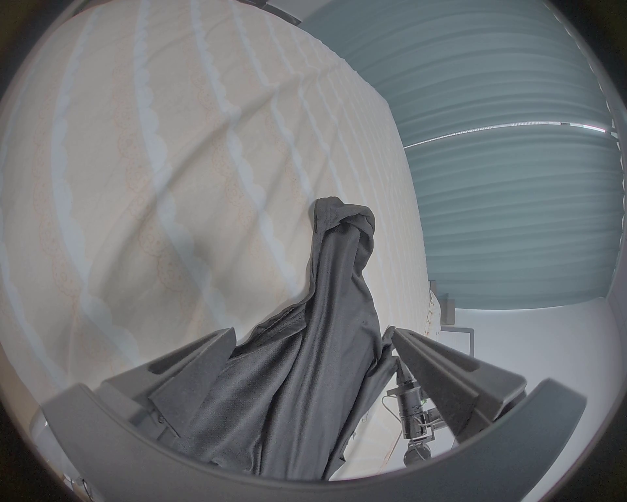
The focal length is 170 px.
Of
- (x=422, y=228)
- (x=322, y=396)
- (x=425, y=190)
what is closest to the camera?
(x=322, y=396)

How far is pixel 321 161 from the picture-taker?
22.8 cm

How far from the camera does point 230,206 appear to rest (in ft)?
0.428

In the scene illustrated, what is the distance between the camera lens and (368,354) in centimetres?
30.4

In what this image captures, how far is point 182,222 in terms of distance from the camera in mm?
102

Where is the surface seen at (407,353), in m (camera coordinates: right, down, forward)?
(0.049, 0.053, 0.072)

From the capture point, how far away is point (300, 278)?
0.186m

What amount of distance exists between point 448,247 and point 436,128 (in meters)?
0.990

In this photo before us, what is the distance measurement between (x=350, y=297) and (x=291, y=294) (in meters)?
0.121

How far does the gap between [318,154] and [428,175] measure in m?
1.340

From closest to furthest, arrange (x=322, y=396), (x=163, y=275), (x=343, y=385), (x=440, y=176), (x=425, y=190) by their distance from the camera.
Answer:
(x=163, y=275) → (x=322, y=396) → (x=343, y=385) → (x=440, y=176) → (x=425, y=190)

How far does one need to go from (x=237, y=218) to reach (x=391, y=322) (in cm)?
46.7

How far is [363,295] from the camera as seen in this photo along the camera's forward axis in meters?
0.286

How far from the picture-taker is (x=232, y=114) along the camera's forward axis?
12.7cm

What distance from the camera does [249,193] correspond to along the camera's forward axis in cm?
14.5

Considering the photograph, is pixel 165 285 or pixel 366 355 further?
pixel 366 355

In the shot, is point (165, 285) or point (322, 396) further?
point (322, 396)

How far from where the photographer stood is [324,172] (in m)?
0.231

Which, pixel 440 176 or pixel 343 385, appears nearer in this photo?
pixel 343 385

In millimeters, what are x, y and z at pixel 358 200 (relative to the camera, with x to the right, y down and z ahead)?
(85, -93, 303)

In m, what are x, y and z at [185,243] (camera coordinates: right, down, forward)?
(-0.091, -0.005, 0.104)

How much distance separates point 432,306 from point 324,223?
57.77 inches

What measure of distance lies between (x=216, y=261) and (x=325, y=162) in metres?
0.203
